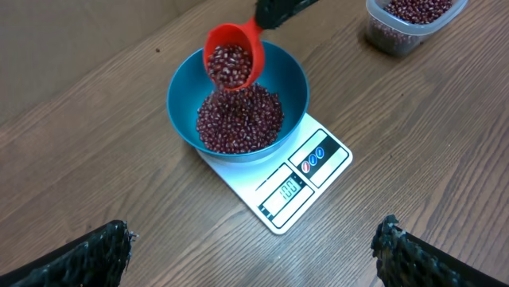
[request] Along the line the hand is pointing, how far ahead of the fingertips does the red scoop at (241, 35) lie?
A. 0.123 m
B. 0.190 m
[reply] B.
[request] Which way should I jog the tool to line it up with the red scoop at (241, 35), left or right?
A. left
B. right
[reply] A.
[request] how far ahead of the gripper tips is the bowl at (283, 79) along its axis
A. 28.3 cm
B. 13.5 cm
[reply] A.
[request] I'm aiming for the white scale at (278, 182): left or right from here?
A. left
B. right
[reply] B.
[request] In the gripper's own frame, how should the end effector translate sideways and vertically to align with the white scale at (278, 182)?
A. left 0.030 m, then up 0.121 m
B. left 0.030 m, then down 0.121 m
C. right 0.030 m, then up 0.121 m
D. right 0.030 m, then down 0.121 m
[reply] D.
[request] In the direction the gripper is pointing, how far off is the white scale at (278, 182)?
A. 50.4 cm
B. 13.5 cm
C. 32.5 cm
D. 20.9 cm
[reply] D.
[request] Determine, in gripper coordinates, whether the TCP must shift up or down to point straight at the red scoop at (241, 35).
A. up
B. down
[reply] A.
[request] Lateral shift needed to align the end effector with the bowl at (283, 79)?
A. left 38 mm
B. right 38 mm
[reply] B.
